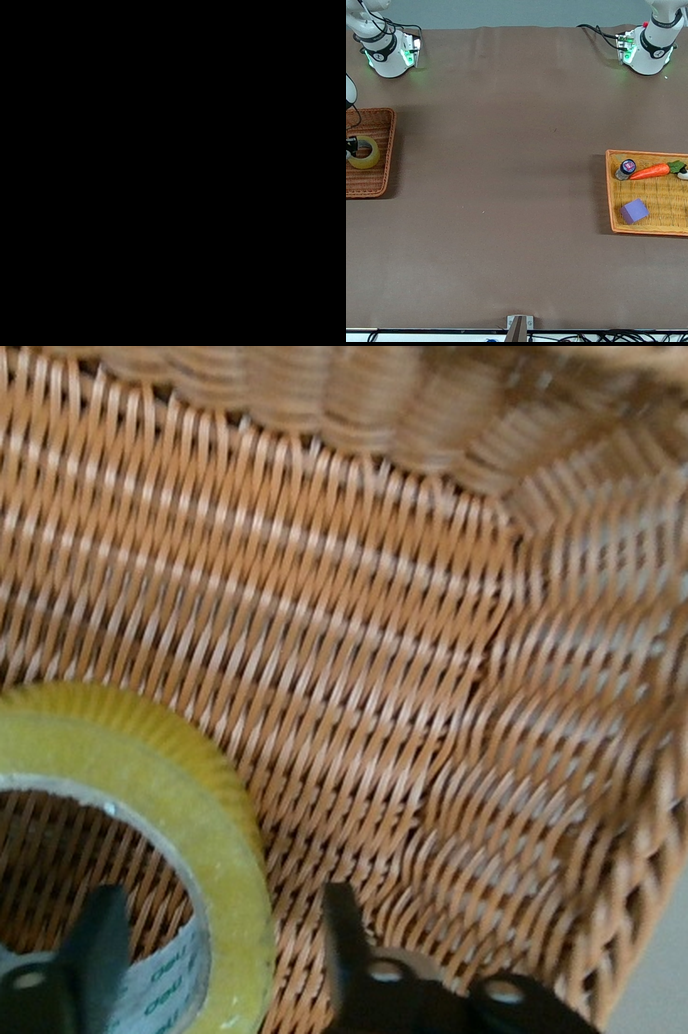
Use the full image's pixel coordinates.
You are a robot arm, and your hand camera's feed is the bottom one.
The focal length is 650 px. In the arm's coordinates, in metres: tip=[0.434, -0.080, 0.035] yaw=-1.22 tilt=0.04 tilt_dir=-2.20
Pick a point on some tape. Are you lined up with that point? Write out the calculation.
Tape: at (213, 778)
Spot straight below the gripper: (223, 917)
Error right in the image: about -0.002 m
Error up in the image: about 0.036 m
Image right, in the arm's axes = (cos(yaw), sin(yaw)) = (cos(-1.22), sin(-1.22)) = (0.344, -0.939)
Image up, in the arm's axes = (-sin(yaw), cos(yaw)) = (0.939, 0.344)
Move = error right * image right + error up * image up = -0.002 * (0.344, -0.939) + 0.036 * (0.939, 0.344) = (0.033, 0.014) m
New position = tip + move = (0.434, -0.080) + (0.033, 0.014) = (0.467, -0.066) m
Length of the move = sqrt(0.033^2 + 0.014^2) = 0.036 m
Lined up (within 0.02 m)? 0.036 >= 0.02, so no
